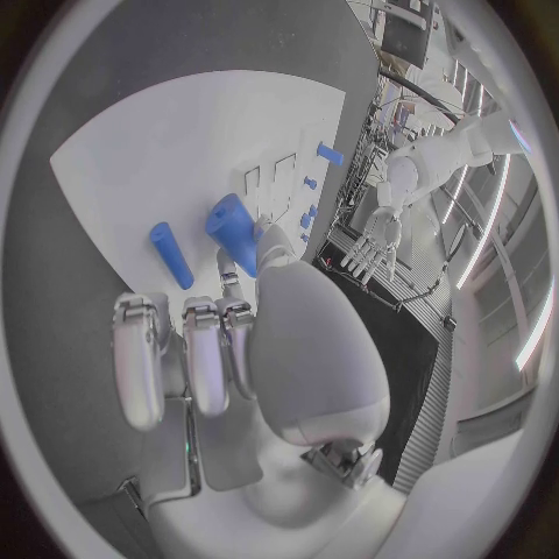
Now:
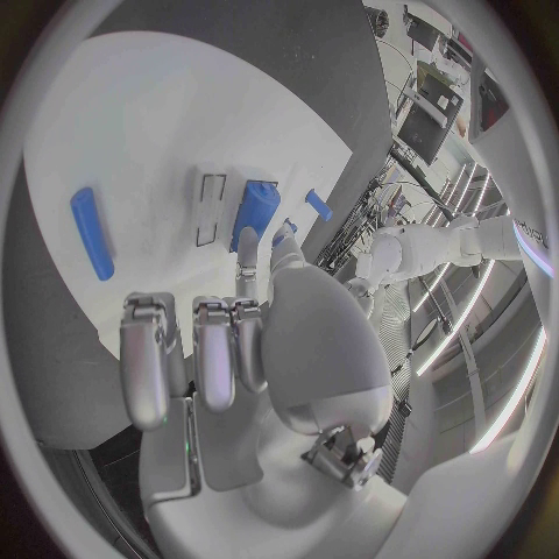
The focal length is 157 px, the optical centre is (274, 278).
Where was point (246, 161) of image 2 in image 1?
[267, 147]
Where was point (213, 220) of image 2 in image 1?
[256, 205]
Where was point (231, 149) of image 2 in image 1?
[255, 144]
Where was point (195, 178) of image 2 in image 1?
[236, 180]
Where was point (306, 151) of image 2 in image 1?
[309, 115]
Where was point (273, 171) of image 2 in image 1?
[288, 145]
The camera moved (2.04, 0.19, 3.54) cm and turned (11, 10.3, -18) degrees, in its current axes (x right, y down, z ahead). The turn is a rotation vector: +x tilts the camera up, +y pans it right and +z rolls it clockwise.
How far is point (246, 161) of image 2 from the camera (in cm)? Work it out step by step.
Same point in image 1: (267, 147)
Lens distortion: too large to triangulate
Estimated depth ~ 12.0 cm
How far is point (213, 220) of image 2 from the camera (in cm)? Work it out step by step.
Same point in image 1: (256, 205)
Lens distortion: too large to triangulate
Estimated depth ~ 12.6 cm
